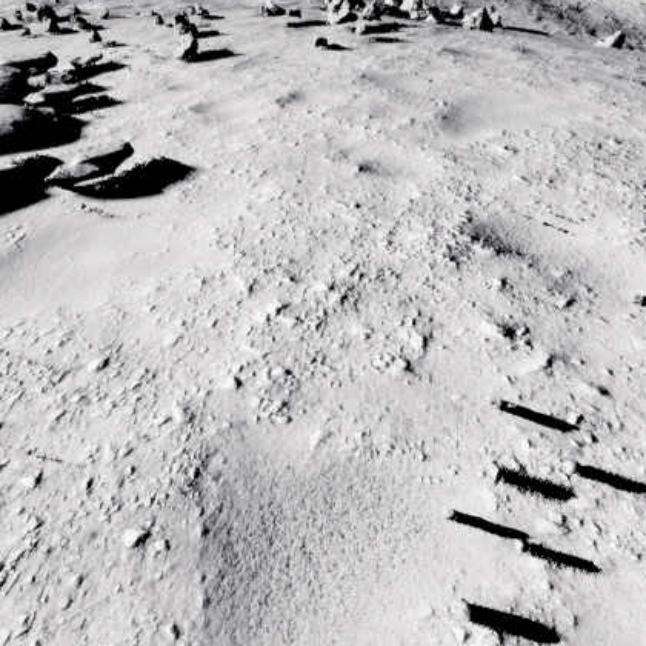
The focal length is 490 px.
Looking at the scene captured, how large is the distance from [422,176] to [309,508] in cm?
282

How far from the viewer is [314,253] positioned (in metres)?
2.98

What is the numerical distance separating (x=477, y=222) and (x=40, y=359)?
260 centimetres

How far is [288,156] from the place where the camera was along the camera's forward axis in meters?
4.29

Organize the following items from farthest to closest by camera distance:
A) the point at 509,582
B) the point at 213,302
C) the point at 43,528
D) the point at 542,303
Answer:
1. the point at 213,302
2. the point at 542,303
3. the point at 43,528
4. the point at 509,582

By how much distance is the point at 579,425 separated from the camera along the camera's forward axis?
1.85 m

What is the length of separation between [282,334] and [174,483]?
880 millimetres

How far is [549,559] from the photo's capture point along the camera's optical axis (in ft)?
4.89

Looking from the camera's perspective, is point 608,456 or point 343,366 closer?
point 608,456

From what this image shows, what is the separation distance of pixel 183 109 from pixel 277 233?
346cm

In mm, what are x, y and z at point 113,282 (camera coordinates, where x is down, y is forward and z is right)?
(-246, 2906, -1261)

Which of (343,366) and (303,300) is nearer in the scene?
(343,366)

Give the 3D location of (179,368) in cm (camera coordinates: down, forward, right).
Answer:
(21, 226, -67)

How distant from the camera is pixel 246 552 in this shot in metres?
1.57

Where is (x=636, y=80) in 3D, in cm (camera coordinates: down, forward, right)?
(-287, 589, 369)

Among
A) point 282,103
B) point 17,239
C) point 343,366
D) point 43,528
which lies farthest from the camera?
point 282,103

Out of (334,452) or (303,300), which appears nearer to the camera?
(334,452)

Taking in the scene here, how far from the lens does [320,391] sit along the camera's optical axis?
2.08m

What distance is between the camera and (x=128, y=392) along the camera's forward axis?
7.10 ft

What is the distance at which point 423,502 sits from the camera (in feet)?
5.44

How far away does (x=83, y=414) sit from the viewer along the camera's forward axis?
6.83 feet

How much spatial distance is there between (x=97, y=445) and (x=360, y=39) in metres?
8.90

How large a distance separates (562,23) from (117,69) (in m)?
45.6
